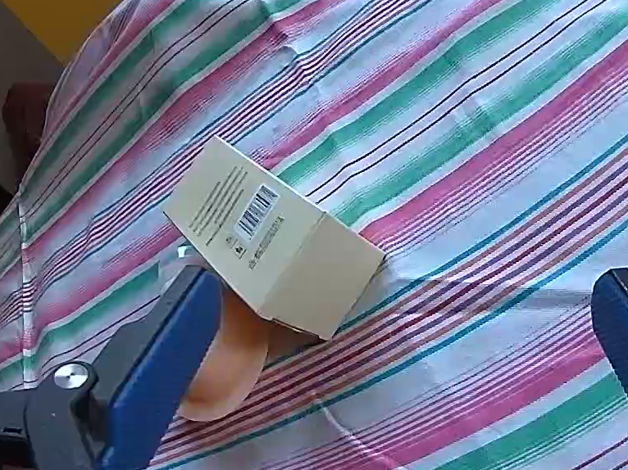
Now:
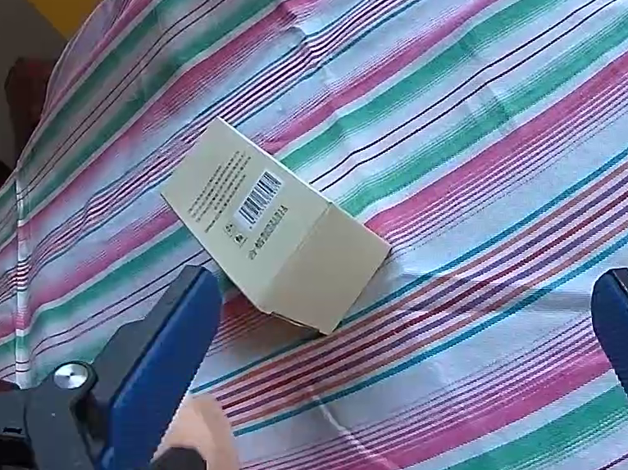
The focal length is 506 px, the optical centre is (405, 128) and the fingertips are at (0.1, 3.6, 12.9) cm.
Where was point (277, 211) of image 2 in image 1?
[274, 222]
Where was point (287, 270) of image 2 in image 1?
[285, 278]
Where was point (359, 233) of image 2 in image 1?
[354, 242]
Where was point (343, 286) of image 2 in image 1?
[340, 293]
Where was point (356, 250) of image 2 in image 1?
[351, 258]
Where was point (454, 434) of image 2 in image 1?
[451, 430]
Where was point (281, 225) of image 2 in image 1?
[278, 236]
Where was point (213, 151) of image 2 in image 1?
[211, 168]
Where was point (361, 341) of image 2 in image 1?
[359, 345]
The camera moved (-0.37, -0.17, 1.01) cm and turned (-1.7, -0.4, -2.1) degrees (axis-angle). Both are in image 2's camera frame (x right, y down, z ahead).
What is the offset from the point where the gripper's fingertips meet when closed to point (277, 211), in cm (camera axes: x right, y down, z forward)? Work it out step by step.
Same point in image 1: (274, 222)
Lens distortion: small
With the camera's turn undone = (274, 222) rotated by (1.7, 0.4, 2.1) degrees = (275, 202)
Parallax in y = 202 - 211 = -9 px, too small to triangulate
Depth ≈ 19.0 cm
Right of the camera = (x - centre x) * depth / focal length = (277 - 405) * 19.0 / 506 = -4.8 cm
Down from the camera = (y - centre y) * depth / focal length = (211 - 128) * 19.0 / 506 = 3.1 cm
Offset = (right, down, depth) - fingertips = (-4.8, 3.1, 19.0) - (0.1, 3.6, 12.9) = (-4.9, -0.5, 6.1) cm
Between the fingers? no
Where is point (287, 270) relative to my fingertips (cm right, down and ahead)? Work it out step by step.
Same point in image 1: (285, 278)
Lens distortion: too large to triangulate
Depth ≈ 17.6 cm
Right of the camera ≈ -4.3 cm
Down from the camera ≈ 5.2 cm
Offset = (right, down, depth) - fingertips = (-4.3, 5.2, 17.6) - (0.1, 3.6, 12.9) = (-4.4, 1.6, 4.7) cm
Between the fingers? no
